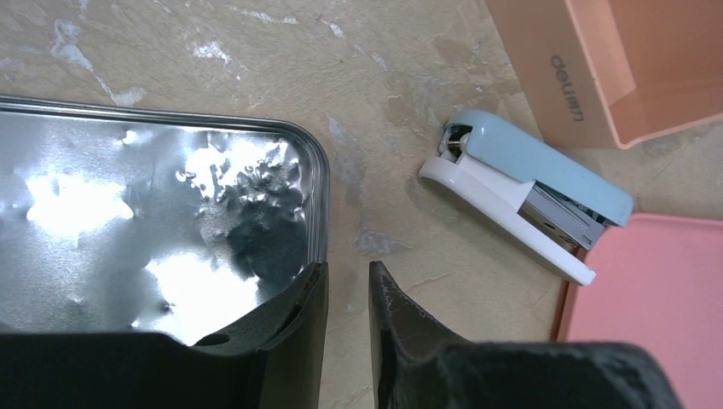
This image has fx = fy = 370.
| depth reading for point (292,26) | 15.1 centimeters. |
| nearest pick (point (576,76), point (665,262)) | Point (576,76). |
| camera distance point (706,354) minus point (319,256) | 8.0 centimeters. |
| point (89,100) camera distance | 13.8 centimeters. |
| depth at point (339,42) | 15.7 centimeters. |
